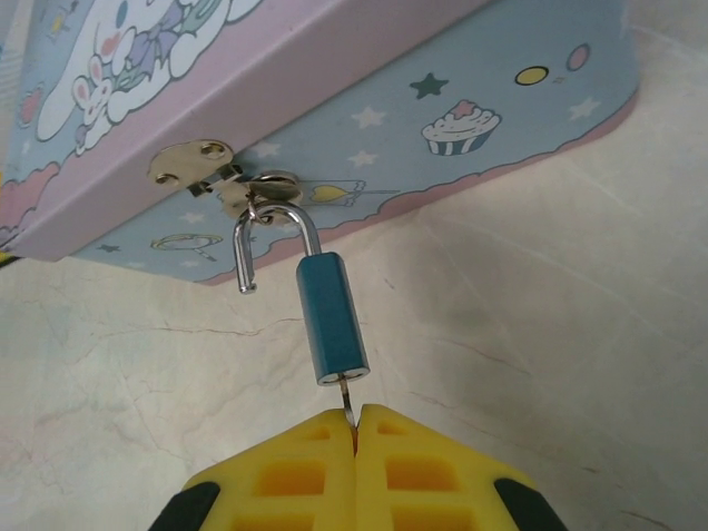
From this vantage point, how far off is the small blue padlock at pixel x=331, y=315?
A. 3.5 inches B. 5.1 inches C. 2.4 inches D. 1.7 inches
A
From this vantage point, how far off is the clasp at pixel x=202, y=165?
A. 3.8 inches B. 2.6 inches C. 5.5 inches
A
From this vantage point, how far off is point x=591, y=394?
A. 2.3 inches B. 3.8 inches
B
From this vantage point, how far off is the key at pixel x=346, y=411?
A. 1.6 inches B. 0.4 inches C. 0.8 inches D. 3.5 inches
D
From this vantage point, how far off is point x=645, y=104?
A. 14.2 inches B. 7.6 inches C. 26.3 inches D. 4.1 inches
D
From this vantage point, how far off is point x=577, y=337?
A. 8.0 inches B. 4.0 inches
B
